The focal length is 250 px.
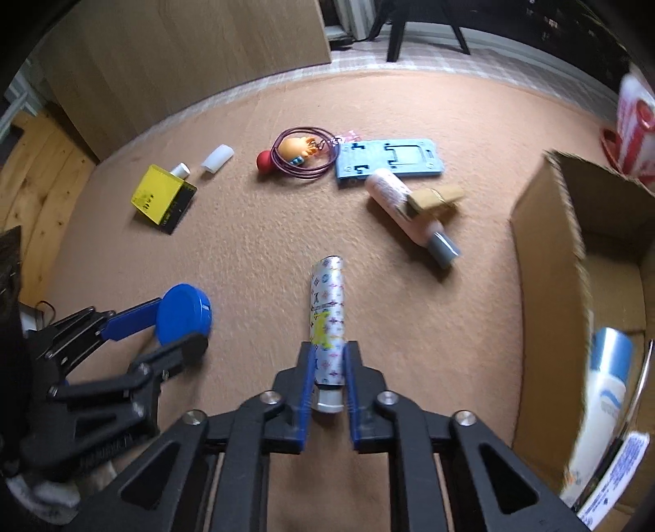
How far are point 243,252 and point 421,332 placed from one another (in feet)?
0.434

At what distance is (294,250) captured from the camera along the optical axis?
0.553 ft

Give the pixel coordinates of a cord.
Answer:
[302,176]

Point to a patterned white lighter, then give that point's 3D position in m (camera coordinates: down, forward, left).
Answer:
(326, 303), at (0.010, 0.134, 0.002)

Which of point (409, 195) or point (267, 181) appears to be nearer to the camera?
point (409, 195)

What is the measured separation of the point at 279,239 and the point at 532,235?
0.164 m

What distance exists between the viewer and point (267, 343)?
154mm

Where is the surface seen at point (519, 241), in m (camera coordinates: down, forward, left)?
(-0.028, 0.127, -0.121)

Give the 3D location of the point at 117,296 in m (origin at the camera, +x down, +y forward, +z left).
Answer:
(0.012, 0.204, 0.229)

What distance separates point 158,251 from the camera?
20.2 centimetres

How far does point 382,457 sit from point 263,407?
0.304 ft

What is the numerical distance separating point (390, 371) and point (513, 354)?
0.079 metres

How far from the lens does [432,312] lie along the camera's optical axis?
0.139m

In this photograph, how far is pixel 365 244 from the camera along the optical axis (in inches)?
6.27

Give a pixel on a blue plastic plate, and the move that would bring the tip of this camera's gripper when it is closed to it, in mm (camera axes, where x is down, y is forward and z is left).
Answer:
[389,162], offset (-126, 37, -43)

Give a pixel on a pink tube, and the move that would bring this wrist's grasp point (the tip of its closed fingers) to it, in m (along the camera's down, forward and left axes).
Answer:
(393, 192), offset (-0.092, 0.014, -0.038)

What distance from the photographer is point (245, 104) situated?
24.6cm

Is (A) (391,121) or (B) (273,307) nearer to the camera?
(B) (273,307)

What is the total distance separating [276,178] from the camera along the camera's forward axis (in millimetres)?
192

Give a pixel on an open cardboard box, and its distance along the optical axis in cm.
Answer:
(545, 254), 9.4 cm

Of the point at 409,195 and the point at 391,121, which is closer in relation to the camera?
the point at 409,195

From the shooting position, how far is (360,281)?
0.153m
